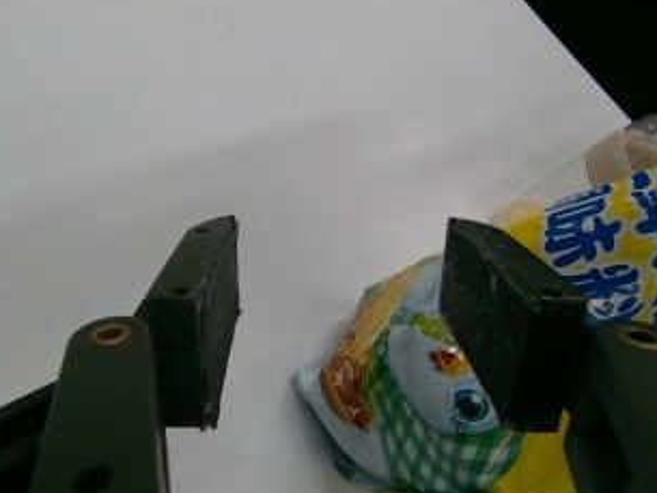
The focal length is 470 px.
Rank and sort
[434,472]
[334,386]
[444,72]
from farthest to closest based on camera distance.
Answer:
[444,72] → [334,386] → [434,472]

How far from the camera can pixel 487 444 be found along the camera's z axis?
0.129m

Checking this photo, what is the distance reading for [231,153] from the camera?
0.819 feet

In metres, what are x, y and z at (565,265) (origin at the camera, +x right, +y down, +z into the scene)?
(0.071, 0.006, 0.146)

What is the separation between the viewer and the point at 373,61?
36.1 cm

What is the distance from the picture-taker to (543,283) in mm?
79

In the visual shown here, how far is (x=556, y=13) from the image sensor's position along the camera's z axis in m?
0.708

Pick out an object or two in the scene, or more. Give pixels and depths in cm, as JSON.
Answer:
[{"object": "pouch", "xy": [636, 237], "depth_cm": 13.6}]

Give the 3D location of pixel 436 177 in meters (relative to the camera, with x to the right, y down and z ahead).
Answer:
(0.074, -0.048, 0.330)

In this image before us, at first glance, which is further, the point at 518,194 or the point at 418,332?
the point at 518,194

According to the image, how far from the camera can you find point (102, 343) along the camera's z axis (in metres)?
0.066

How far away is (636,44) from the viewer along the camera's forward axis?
0.702m

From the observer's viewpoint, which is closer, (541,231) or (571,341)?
(571,341)

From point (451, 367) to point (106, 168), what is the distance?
0.169 metres

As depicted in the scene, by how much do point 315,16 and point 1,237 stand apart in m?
0.275

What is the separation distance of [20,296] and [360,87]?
10.13 inches

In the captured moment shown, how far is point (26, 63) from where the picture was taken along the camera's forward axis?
213 millimetres

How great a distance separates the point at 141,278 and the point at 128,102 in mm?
99
